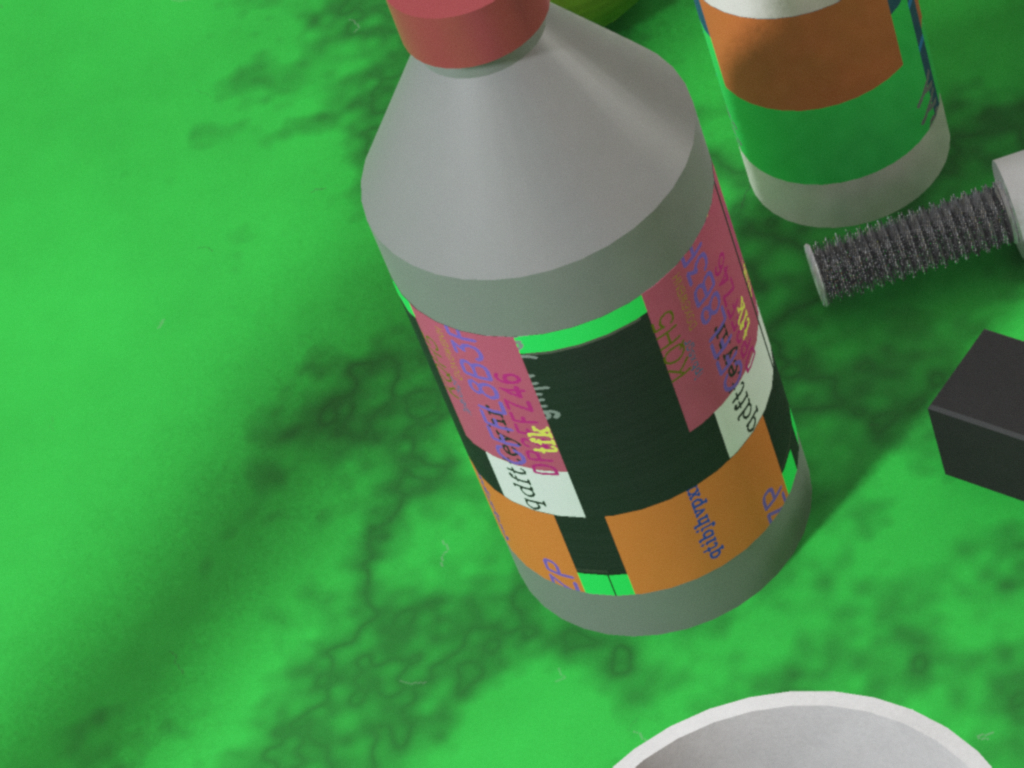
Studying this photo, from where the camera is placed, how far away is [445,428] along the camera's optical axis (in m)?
0.770

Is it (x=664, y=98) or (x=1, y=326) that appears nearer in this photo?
(x=664, y=98)

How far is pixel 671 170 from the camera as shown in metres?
0.635

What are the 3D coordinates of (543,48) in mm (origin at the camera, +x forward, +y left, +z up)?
(622, -6, 64)

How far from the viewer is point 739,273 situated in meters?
0.672

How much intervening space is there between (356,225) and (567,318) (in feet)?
0.644

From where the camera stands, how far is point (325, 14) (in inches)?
34.85

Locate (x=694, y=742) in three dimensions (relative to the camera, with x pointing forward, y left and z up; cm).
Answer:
(56.2, -3.2, -6.2)

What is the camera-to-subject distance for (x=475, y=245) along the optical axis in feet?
2.066

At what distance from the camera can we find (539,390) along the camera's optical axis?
0.654 m

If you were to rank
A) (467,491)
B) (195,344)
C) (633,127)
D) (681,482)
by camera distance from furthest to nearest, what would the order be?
(195,344) > (467,491) > (681,482) > (633,127)

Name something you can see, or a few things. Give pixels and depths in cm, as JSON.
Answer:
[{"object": "bolt", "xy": [926, 236], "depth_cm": 74.7}]

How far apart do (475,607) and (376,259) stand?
12.0 centimetres

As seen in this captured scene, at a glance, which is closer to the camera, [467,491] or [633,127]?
[633,127]

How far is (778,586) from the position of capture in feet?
2.336

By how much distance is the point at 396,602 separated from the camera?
2.423ft

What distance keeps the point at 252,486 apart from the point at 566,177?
179 millimetres

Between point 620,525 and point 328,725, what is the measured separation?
0.086 metres
